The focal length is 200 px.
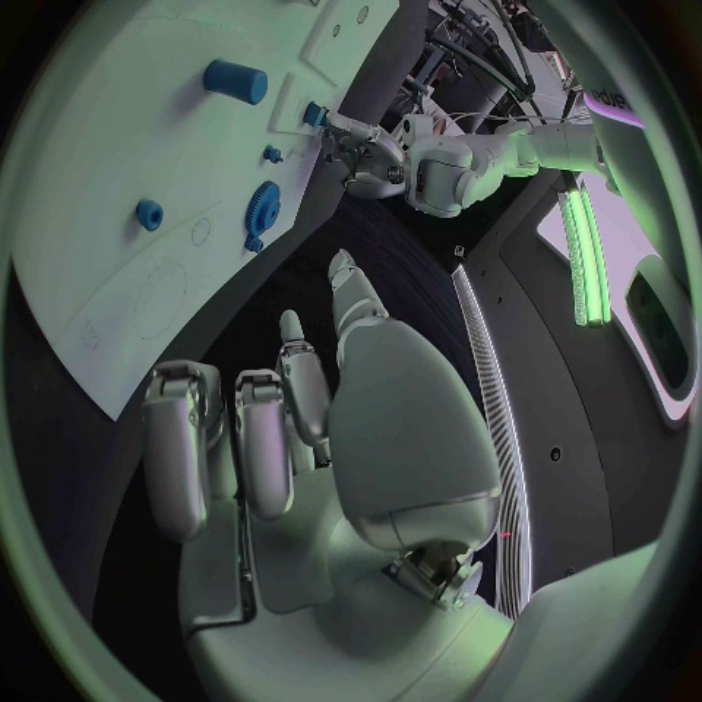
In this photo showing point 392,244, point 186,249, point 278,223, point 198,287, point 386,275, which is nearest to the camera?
point 186,249

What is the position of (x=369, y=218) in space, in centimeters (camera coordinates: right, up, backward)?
(23.5, 103.3, -175.7)

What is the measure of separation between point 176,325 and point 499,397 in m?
1.937

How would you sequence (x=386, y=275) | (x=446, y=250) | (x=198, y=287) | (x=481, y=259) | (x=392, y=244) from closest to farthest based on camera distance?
(x=198, y=287)
(x=386, y=275)
(x=392, y=244)
(x=481, y=259)
(x=446, y=250)

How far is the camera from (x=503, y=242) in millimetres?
1924

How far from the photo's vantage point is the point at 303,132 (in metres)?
0.187

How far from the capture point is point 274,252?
384mm

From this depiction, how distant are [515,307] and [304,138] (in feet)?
7.152

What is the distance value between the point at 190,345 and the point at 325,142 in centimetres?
31.7

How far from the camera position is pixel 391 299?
4.328 feet

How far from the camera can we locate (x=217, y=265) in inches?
7.80

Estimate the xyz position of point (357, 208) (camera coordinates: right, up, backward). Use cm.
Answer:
(12.0, 110.2, -172.1)

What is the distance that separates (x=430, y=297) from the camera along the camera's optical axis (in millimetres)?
1737

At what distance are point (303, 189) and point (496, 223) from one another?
3173mm

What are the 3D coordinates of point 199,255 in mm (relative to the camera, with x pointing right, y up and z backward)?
(-145, 76, -157)

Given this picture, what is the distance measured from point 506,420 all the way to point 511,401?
0.136 m

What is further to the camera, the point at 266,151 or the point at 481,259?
the point at 481,259

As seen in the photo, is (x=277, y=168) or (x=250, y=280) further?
(x=250, y=280)

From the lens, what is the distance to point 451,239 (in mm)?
2593

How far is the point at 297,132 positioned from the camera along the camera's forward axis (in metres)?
0.176

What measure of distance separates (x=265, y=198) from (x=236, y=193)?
0.048m

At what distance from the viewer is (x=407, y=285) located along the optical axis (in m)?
1.546

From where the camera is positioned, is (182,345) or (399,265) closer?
(182,345)
